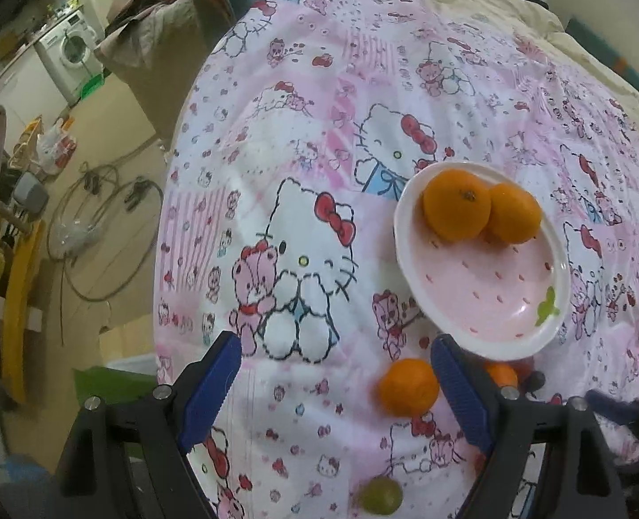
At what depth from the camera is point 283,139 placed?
0.232 m

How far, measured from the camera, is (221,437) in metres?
0.161

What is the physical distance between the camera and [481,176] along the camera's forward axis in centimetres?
23.9

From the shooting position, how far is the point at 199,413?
0.067 m

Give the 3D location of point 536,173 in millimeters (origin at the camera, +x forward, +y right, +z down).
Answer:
(257, 277, -113)

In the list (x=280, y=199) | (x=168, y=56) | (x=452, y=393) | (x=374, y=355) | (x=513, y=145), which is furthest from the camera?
(x=168, y=56)

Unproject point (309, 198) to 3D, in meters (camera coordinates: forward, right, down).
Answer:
(0.209, -0.008, -0.047)

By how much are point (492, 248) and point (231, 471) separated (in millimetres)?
300

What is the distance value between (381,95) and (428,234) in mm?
188

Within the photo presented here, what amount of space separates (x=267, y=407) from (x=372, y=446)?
0.265 feet

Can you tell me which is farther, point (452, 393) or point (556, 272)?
point (556, 272)

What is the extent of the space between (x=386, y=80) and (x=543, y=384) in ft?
1.288

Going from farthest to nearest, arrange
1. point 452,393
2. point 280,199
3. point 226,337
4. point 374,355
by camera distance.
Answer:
point 280,199 > point 374,355 > point 226,337 > point 452,393

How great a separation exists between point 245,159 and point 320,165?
2.89 inches

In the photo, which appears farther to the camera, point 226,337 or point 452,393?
point 226,337

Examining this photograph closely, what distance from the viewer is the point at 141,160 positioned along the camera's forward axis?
2.954 ft

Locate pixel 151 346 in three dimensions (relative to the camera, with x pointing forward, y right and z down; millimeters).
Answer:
(514, -384, 194)

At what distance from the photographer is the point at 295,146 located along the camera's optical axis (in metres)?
0.228

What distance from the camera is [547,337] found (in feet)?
0.552

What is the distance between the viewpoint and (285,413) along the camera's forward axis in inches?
6.43

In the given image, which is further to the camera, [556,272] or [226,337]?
[556,272]

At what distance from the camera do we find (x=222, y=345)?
3.80 inches
